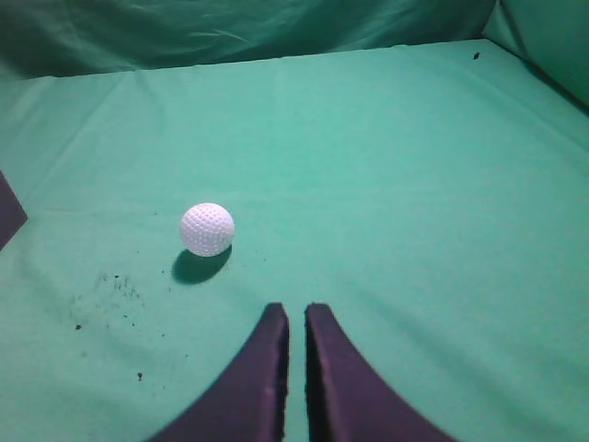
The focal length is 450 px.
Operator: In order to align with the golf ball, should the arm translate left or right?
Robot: left
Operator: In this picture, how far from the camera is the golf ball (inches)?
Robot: 12.8in
